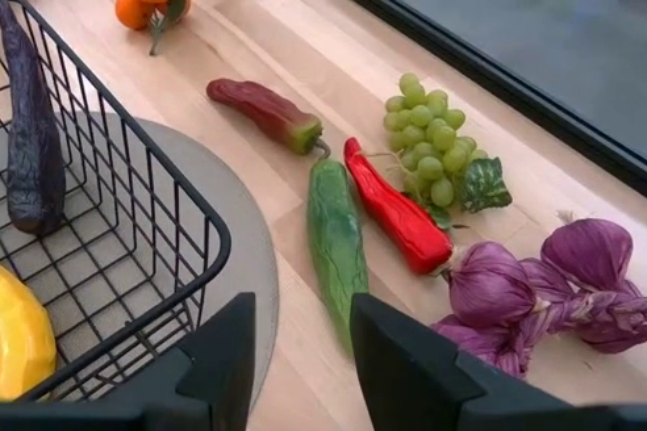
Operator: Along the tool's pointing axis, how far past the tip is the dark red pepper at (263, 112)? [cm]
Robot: 30.0
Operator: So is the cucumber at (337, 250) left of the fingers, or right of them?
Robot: right
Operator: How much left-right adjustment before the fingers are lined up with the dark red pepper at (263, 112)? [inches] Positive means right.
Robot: -0.7
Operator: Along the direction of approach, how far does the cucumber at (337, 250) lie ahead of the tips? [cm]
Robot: 18.3
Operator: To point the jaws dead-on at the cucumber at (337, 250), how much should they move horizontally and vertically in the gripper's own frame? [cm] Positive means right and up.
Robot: (3.6, -6.0)
